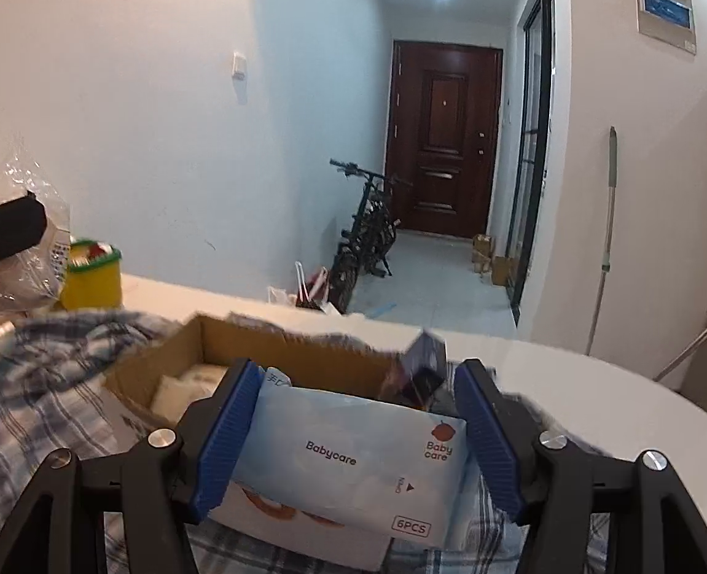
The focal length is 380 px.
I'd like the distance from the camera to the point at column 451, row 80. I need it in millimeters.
Its depth is about 3534 mm.
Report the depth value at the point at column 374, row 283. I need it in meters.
Looks like 2.757 m.
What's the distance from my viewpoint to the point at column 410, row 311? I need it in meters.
The depth is 2.363 m.
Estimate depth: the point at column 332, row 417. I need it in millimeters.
Depth: 106 mm.
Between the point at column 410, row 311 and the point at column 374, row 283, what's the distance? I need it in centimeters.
About 47.8 cm.
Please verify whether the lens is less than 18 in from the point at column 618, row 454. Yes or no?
yes
